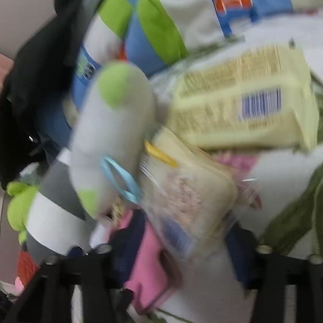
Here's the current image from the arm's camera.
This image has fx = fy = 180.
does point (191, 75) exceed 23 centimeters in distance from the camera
no
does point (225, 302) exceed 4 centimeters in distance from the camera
yes
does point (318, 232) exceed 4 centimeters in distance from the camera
yes
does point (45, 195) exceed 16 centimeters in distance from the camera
yes
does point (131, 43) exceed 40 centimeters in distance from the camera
no
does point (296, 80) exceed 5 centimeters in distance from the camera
yes
